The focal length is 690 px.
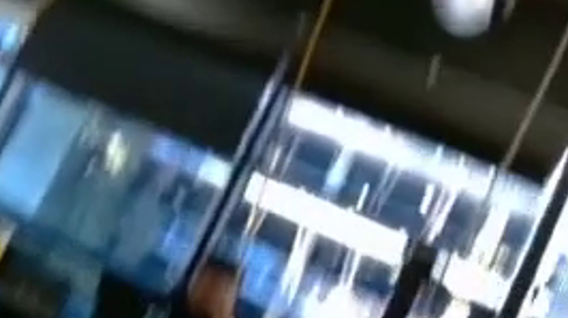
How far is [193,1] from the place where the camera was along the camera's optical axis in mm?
3641

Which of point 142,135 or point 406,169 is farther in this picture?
point 142,135

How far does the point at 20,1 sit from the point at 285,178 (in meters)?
1.742

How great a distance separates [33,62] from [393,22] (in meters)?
1.928

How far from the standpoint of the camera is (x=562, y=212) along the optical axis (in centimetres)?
300.6

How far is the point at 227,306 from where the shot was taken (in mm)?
2951

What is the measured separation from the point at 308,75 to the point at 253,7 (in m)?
0.497

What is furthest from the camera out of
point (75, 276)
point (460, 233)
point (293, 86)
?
point (293, 86)

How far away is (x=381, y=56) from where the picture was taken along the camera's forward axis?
129.22 inches

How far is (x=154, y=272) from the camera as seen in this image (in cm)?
351.0

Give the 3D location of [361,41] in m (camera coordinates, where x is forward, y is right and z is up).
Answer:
(3.316, 0.371, 0.547)

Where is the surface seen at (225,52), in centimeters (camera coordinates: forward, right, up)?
(357.6, -29.1, 53.0)

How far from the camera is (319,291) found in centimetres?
327.3

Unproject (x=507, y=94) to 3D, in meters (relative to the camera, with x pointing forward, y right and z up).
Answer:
(3.115, 1.008, 0.286)

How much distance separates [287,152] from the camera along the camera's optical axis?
3.408m

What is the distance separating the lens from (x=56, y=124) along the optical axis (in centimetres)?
373.7

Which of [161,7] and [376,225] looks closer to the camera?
[376,225]

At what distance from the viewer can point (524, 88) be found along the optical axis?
310.1 cm

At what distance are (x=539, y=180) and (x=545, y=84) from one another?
436 mm

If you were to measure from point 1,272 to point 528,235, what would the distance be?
2151mm

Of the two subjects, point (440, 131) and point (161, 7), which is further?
point (161, 7)

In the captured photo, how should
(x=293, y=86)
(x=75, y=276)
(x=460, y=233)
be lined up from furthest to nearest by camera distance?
(x=293, y=86)
(x=460, y=233)
(x=75, y=276)

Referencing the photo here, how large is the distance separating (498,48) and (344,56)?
706mm
